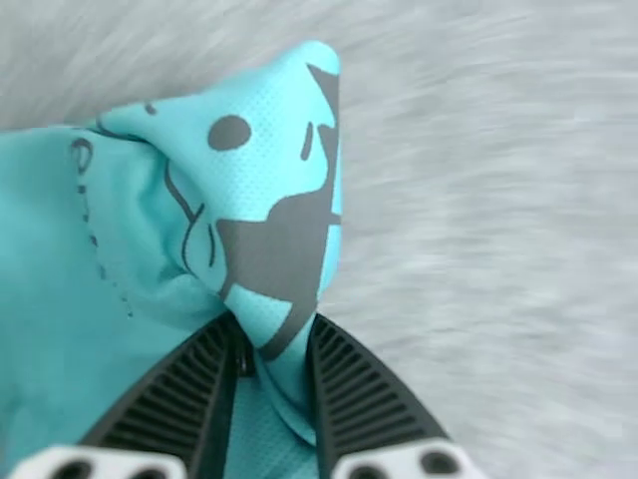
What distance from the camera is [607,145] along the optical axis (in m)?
0.20

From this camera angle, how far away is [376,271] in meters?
0.21

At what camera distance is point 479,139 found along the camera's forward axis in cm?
20.8

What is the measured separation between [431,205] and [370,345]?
0.228 ft

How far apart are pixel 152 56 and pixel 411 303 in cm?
17.4

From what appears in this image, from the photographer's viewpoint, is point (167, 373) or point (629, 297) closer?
point (167, 373)

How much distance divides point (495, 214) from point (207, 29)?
0.535ft

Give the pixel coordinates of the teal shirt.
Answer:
(131, 250)

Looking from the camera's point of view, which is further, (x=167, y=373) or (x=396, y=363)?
(x=396, y=363)

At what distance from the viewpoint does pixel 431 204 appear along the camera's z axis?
20.7 cm

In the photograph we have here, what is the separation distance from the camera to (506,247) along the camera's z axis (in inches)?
7.97

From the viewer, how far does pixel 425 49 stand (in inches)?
8.44

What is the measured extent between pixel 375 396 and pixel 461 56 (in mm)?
176

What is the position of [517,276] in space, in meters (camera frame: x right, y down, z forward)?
(0.091, 0.018, 0.201)

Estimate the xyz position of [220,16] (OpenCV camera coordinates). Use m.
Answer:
(-0.045, -0.108, 0.224)

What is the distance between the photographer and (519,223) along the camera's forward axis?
0.20 metres

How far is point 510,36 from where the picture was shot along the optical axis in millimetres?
212

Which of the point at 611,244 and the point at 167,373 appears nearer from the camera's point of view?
the point at 167,373
